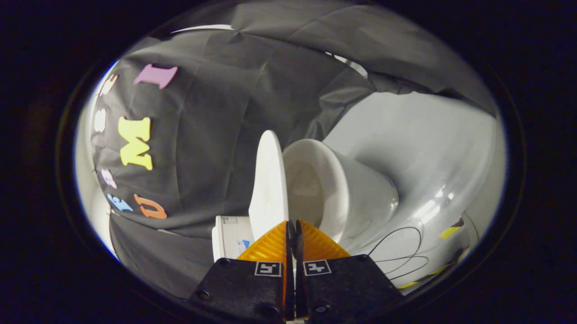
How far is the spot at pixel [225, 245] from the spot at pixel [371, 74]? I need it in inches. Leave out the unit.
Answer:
44.5
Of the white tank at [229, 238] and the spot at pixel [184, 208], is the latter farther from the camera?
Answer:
yep
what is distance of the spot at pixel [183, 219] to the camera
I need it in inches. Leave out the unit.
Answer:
38.9
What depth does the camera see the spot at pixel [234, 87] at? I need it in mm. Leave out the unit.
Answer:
672
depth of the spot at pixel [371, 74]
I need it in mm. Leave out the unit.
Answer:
536
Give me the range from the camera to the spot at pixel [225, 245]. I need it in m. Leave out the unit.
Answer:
0.415
